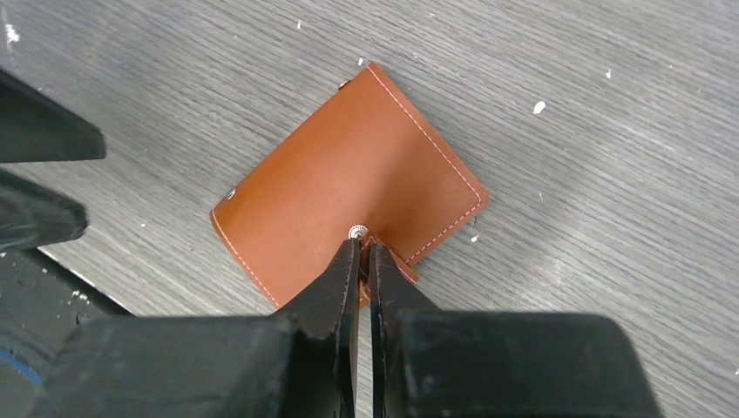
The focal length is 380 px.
| point x=315, y=173 depth value (cm) | 16 |
| point x=635, y=83 depth value (cm) | 15 |
| point x=672, y=339 depth value (cm) | 16 |
| point x=530, y=241 depth value (cm) | 16 |
| point x=237, y=184 depth value (cm) | 18 |
